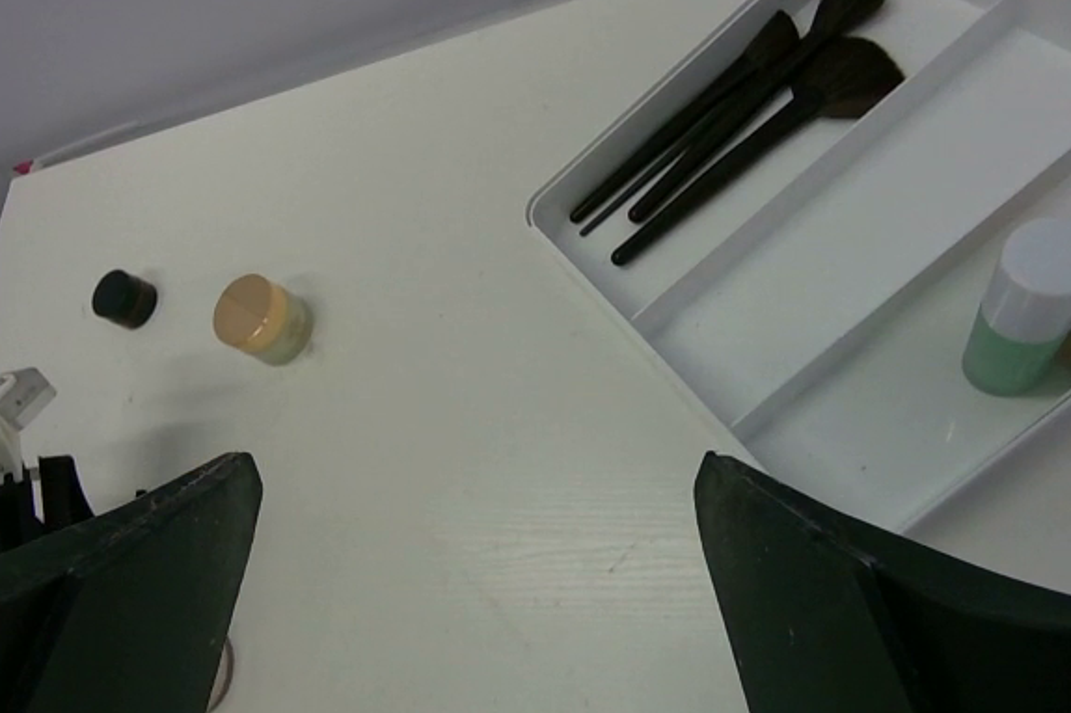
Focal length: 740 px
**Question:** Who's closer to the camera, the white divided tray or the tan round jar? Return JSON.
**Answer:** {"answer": "white divided tray"}

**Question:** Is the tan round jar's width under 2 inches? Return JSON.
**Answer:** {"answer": false}

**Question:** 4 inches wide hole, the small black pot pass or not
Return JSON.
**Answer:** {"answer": true}

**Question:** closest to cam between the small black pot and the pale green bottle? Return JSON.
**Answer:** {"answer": "pale green bottle"}

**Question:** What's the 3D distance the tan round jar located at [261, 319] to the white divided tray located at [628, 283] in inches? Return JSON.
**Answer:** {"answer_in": 10}

